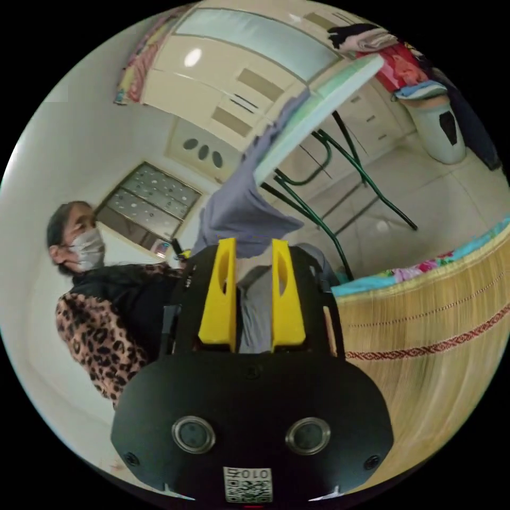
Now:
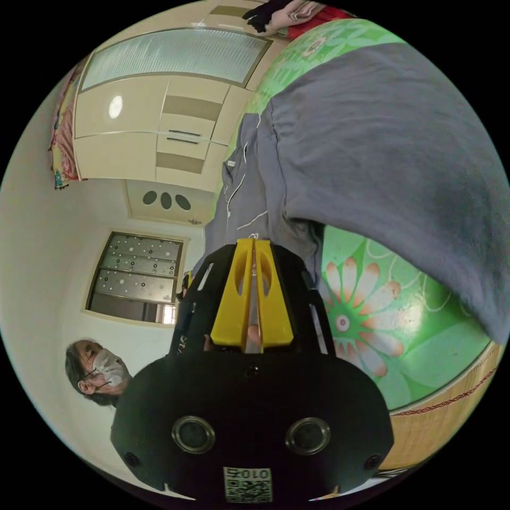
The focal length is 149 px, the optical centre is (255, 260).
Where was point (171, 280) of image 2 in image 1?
[177, 221]
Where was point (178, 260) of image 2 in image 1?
[190, 207]
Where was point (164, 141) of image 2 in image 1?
[227, 101]
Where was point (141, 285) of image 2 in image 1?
[149, 214]
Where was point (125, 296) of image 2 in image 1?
[131, 219]
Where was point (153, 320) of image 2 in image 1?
[149, 248]
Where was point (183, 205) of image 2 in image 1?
[216, 162]
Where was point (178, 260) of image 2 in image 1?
[191, 207]
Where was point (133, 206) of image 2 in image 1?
[172, 146]
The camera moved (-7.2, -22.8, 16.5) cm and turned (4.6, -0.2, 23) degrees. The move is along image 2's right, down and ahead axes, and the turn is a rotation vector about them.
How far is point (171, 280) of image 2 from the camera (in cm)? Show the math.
In image 1: (177, 221)
Lens distortion: too large to triangulate
Estimated depth ≈ 215.3 cm
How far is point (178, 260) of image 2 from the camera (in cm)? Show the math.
In image 1: (191, 207)
Lens distortion: too large to triangulate
Estimated depth ≈ 232.4 cm
